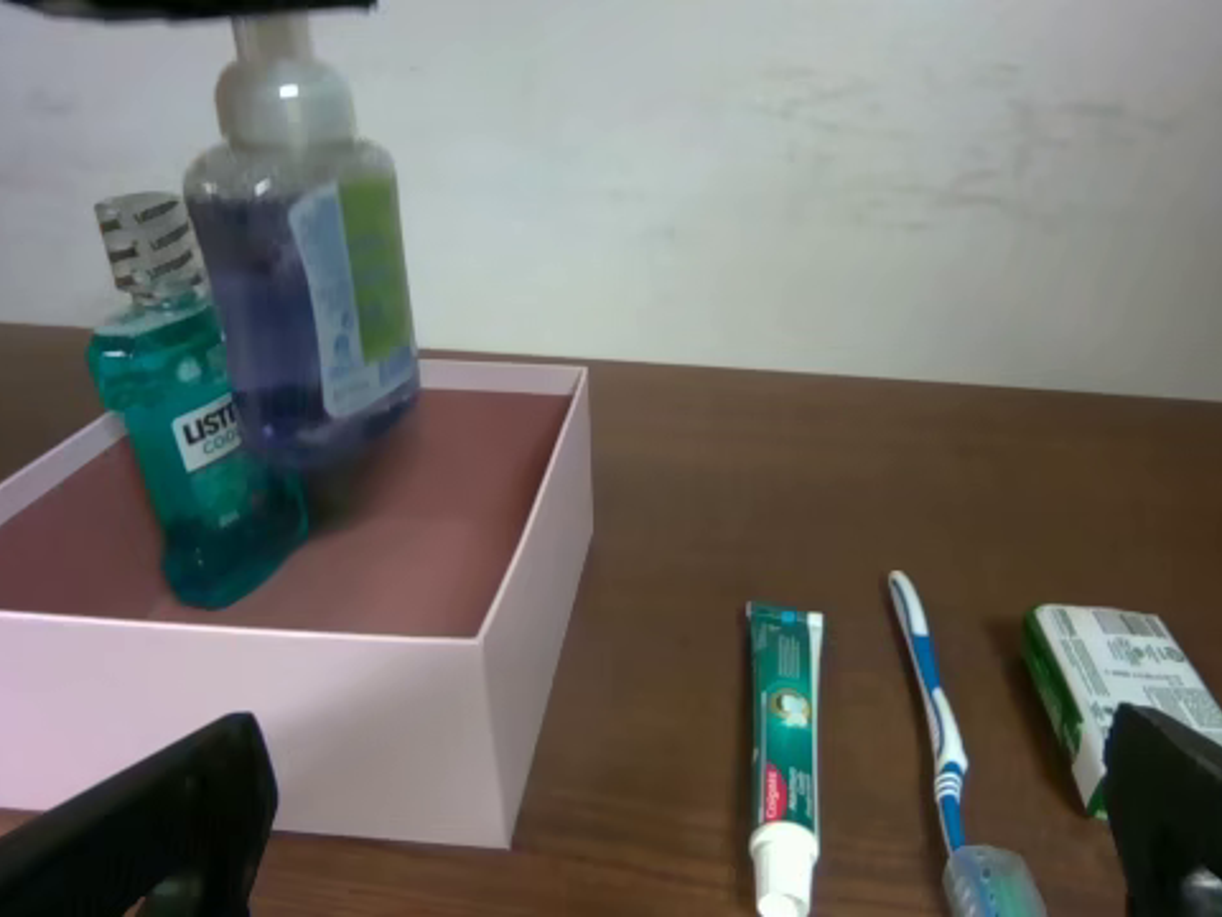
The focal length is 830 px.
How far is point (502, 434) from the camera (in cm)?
41.0
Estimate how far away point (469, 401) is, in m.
0.40
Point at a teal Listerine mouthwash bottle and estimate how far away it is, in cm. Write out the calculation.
Location: (230, 510)
Endpoints: (112, 199), (252, 587)
Size in the image = √((252 - 112)² + (587 - 199)²) = 412 px
Actual size ≈ 17.3 cm
Distance = focal length × actual size / size in the image = 830 × 17.3 / 412 = 34.9 cm
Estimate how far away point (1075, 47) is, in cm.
50.0
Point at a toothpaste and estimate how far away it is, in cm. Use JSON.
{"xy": [785, 632], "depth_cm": 34.9}
